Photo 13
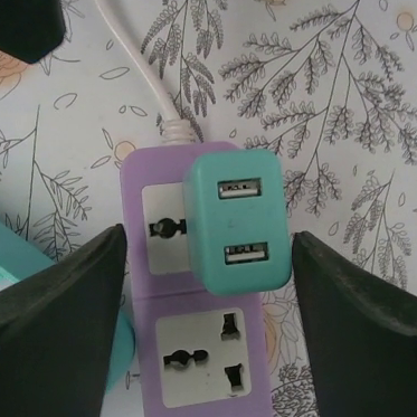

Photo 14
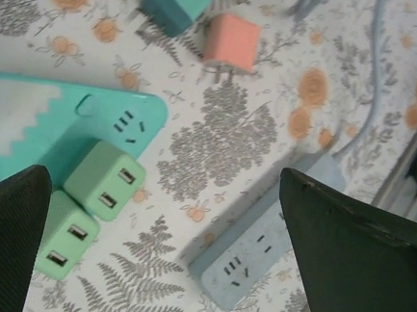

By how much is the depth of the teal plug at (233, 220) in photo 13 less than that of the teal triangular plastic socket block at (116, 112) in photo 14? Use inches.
5.8 inches

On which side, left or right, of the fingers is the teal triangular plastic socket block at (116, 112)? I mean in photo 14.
left

